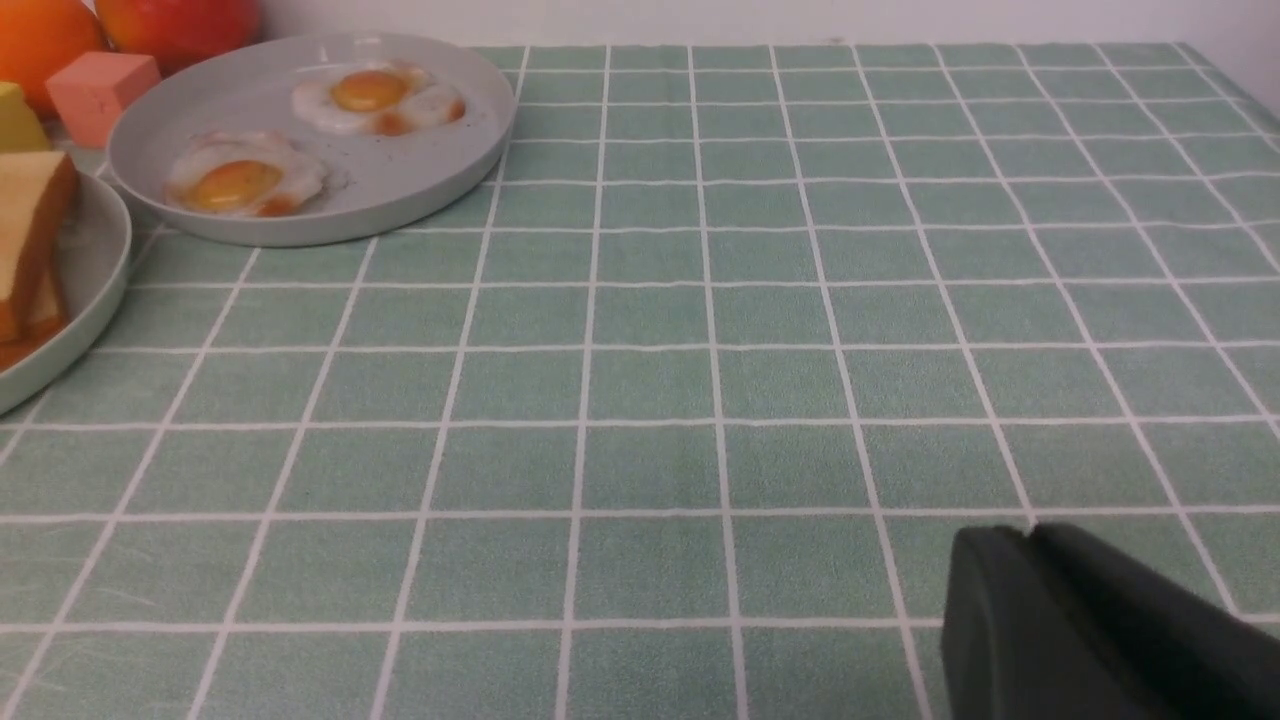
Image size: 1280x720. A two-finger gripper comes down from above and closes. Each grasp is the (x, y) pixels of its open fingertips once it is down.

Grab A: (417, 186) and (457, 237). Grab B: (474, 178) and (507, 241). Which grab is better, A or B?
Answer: A

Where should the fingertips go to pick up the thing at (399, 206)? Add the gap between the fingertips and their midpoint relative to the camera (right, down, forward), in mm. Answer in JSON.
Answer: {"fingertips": [[312, 208], [324, 279]], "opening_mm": 55, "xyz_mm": [-145, -57, 386]}

